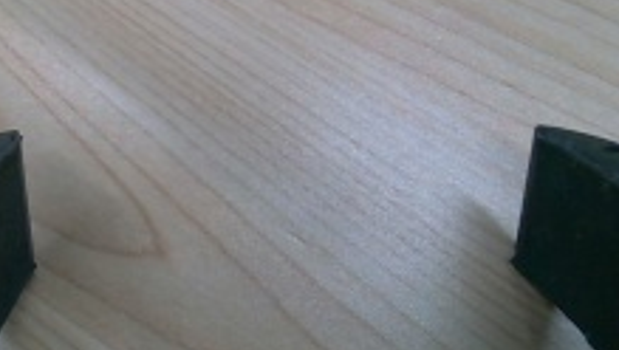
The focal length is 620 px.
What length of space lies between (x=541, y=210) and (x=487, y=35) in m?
0.06

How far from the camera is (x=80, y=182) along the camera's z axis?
4.27 inches

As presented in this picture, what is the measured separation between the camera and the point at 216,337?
10.1 centimetres

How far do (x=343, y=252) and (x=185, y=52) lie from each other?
0.167 ft

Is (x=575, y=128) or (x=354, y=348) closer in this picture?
(x=354, y=348)

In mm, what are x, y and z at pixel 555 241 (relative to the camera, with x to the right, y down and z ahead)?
(32, 9, 88)

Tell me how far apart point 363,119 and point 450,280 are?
0.03m

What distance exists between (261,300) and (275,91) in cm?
4.1

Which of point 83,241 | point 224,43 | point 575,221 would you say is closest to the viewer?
point 575,221

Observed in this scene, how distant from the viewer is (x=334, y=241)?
0.362ft

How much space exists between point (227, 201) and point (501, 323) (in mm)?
50

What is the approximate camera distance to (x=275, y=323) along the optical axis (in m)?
0.10

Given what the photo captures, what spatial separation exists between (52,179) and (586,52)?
110 mm

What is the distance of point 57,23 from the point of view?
0.12 m

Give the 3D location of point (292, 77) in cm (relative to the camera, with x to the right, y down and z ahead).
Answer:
(-0.4, -2.0, 12.3)

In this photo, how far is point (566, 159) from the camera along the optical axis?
0.08m

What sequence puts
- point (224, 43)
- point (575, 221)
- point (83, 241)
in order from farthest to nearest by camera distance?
point (224, 43) → point (83, 241) → point (575, 221)

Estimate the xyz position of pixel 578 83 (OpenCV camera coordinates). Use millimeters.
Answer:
(54, -19, 131)

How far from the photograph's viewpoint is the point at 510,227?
0.380 feet

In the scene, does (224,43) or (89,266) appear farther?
(224,43)

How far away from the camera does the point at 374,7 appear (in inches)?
5.23

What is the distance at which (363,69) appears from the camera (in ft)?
0.41

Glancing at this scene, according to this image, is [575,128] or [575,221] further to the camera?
[575,128]
